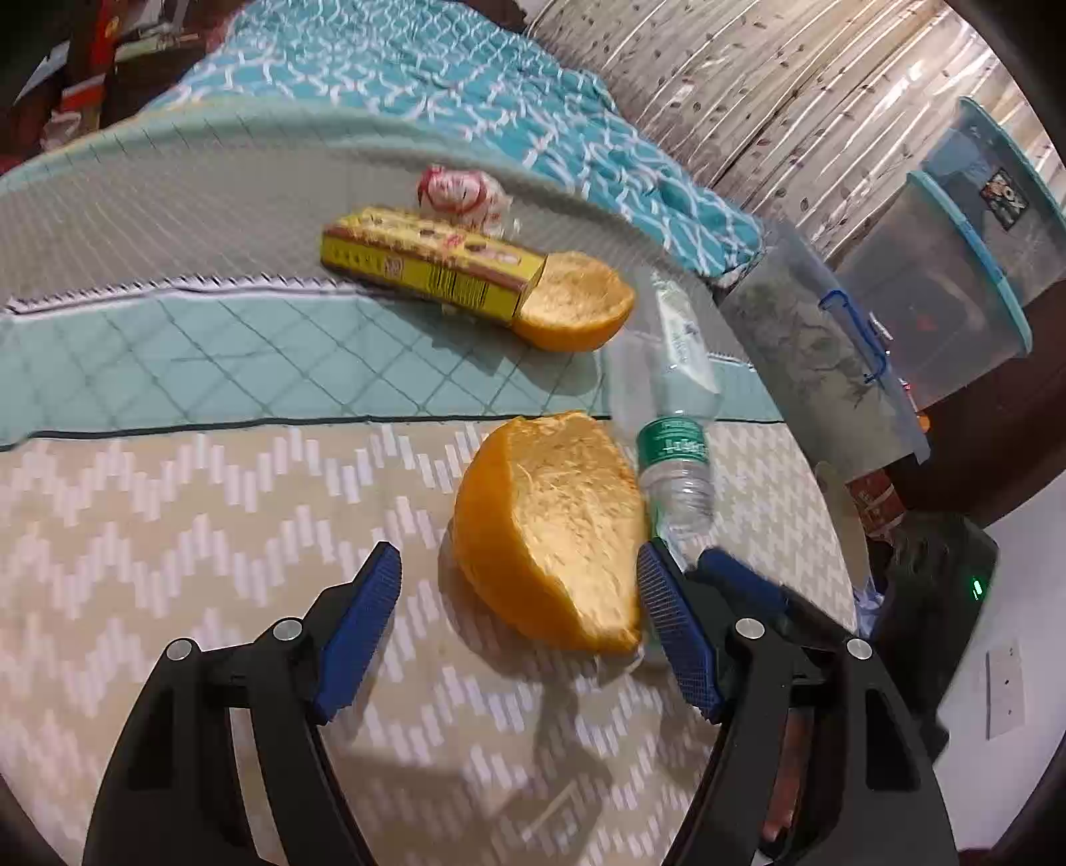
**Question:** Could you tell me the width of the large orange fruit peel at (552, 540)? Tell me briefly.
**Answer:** About 7.0 cm across.

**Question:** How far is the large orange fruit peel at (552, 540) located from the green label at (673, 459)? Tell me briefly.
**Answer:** 10.1 cm

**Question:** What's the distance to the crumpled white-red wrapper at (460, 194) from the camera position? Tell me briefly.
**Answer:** About 23.3 cm from the camera.

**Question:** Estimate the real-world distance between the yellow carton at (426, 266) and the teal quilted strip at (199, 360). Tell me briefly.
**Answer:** Around 12.0 cm, point to point.

